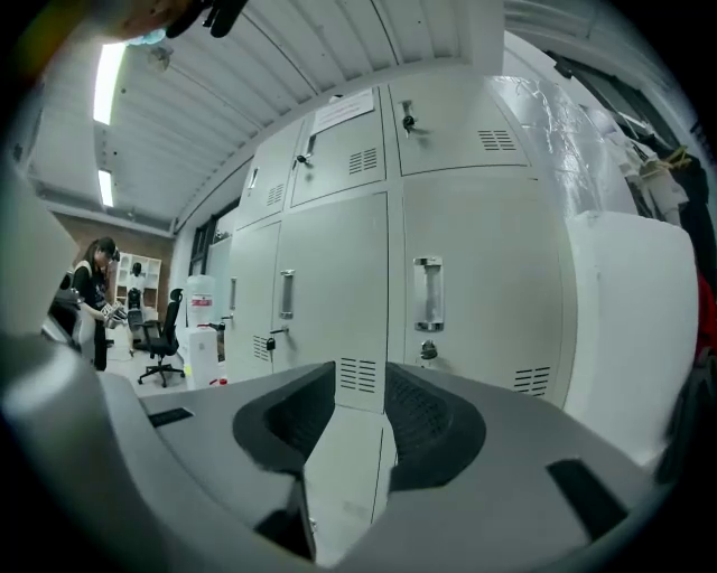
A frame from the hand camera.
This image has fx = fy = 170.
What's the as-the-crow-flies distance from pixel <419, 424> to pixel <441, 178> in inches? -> about 13.7 inches
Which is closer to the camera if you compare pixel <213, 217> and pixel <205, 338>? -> pixel <205, 338>
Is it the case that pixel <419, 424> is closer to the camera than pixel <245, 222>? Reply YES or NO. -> YES
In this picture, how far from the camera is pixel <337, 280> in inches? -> about 12.7 inches
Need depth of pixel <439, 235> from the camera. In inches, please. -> about 10.0 inches
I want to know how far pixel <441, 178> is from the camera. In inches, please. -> about 10.3 inches
